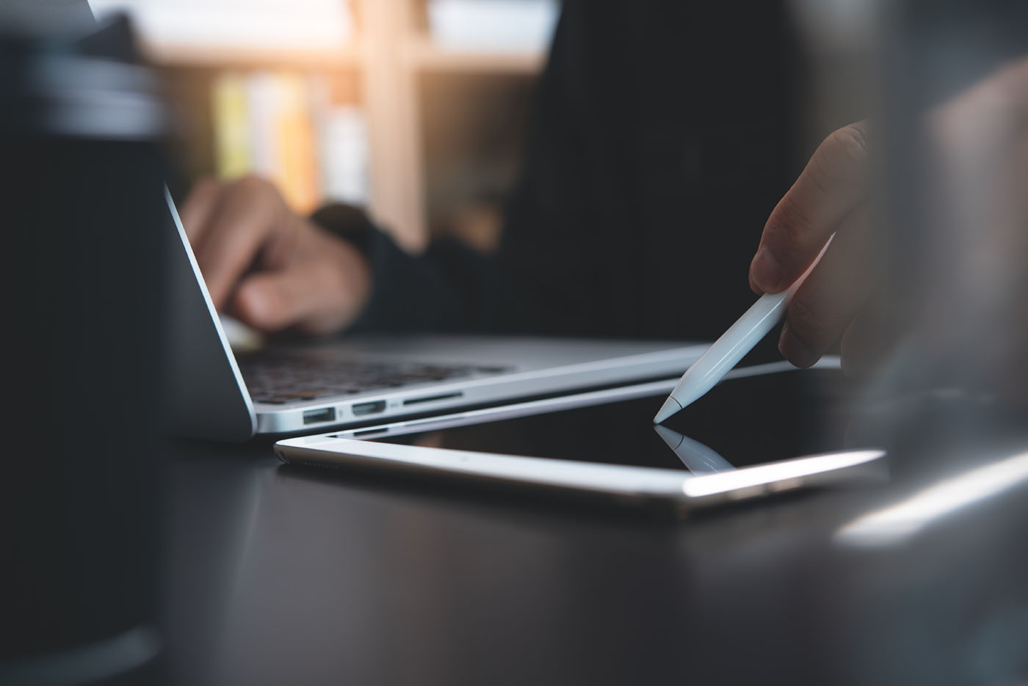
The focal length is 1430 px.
How big is the tablet located at (628, 444) along its longest side? Use inches. Leave out the unit.
8.7
Say the depth of the tablet located at (628, 444). Use inches. Leave out the unit.
20.3
Guess how far the laptop keyboard located at (341, 377) is from the lens. Use inches. Leave out the unit.
27.8
